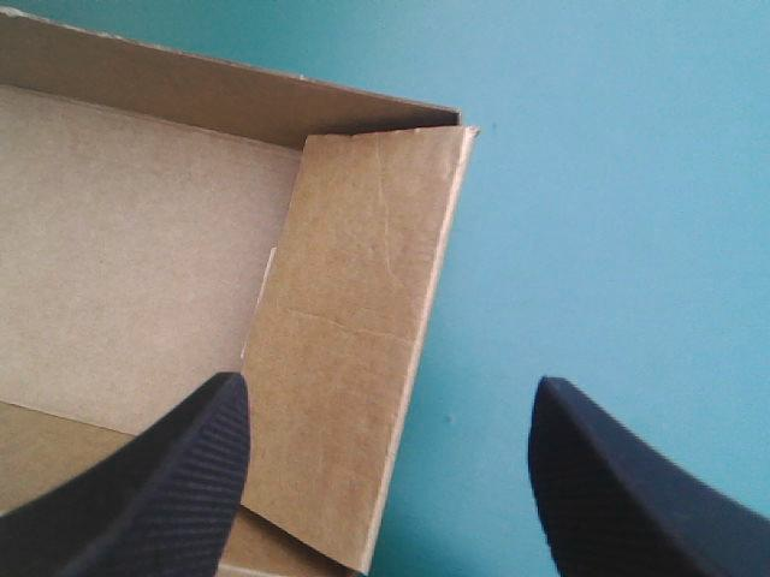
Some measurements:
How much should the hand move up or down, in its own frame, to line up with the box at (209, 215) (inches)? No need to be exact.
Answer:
Shift 1 in down.
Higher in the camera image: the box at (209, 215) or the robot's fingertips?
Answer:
The box at (209, 215) is higher in the camera image.
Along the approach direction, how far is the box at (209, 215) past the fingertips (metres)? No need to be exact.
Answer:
0.23 m ahead.
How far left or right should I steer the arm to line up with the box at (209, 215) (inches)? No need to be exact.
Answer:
4 in left, more or less.
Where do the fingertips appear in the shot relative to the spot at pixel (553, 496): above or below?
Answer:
The fingertips appear above the spot at pixel (553, 496) in the shot.
